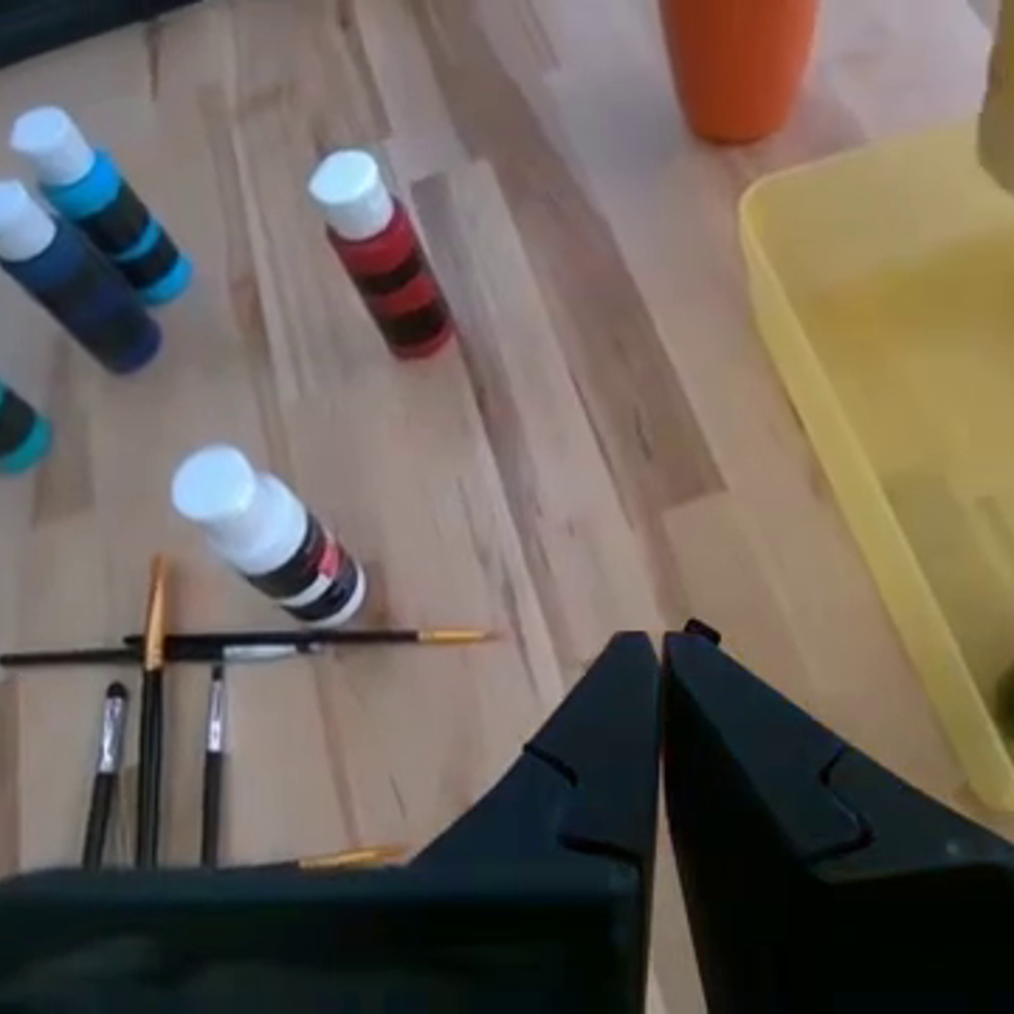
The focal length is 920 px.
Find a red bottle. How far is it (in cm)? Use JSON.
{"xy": [373, 235], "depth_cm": 36.1}
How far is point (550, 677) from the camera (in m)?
0.352
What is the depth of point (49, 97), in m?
0.563
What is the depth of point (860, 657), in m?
0.338
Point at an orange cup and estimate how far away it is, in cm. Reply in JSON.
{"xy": [742, 40], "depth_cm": 39.6}
